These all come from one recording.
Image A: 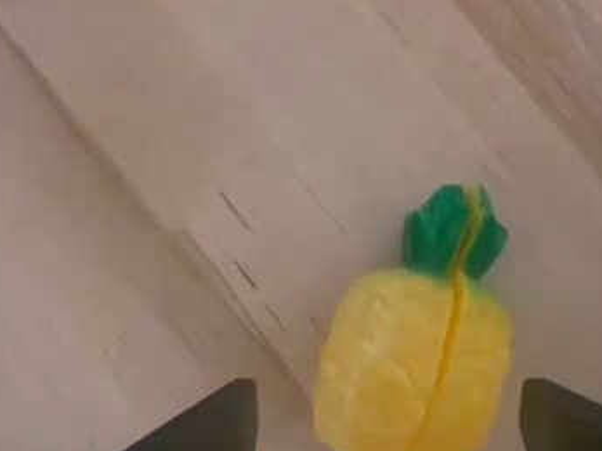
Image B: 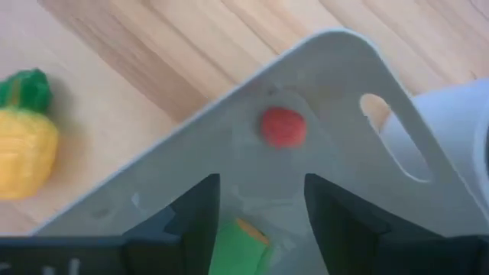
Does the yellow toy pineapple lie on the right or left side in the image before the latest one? right
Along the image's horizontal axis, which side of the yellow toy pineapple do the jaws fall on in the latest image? right
